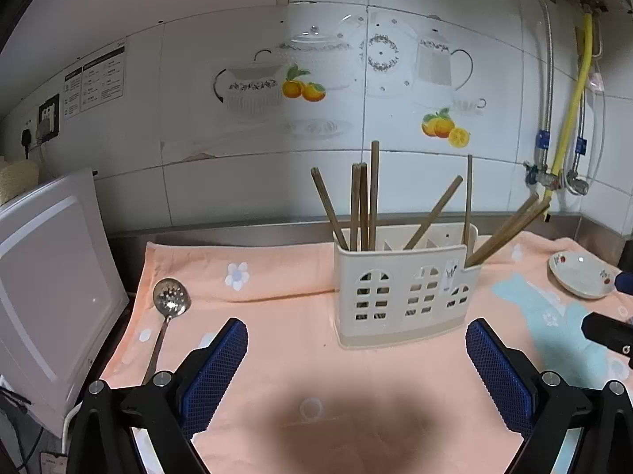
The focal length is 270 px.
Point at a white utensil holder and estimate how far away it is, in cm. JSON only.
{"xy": [397, 294], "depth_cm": 30.8}
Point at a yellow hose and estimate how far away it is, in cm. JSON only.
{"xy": [561, 149], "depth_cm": 46.1}
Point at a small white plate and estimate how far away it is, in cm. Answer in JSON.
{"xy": [586, 276], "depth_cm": 46.9}
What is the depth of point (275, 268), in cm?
41.8
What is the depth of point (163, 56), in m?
0.265
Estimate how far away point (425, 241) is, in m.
0.359
